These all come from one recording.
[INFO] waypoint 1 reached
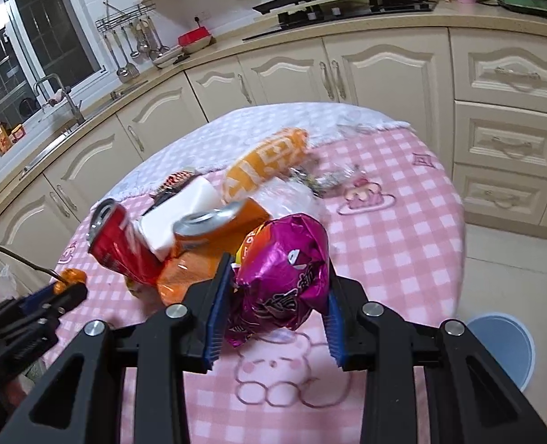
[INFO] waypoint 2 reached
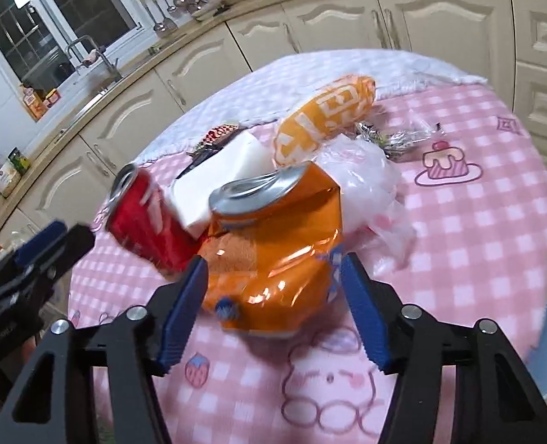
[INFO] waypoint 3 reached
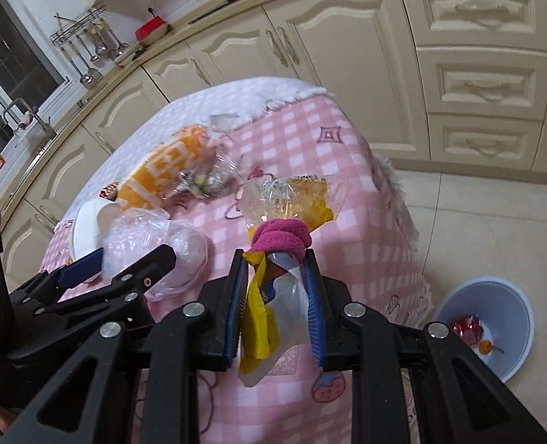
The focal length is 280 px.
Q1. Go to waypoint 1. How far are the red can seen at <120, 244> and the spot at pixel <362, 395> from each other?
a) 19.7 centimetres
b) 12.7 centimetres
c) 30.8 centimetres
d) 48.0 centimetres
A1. a

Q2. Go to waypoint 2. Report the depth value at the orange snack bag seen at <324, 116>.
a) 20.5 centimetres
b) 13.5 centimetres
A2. a

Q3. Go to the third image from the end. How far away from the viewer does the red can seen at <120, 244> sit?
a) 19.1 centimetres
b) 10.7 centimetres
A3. a

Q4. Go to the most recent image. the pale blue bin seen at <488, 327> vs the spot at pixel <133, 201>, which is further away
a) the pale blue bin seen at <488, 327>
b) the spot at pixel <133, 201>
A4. a

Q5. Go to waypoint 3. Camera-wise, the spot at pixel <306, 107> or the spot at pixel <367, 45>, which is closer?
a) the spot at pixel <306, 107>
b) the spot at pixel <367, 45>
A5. a

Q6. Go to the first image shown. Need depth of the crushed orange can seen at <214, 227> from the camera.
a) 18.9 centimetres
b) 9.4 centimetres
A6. a

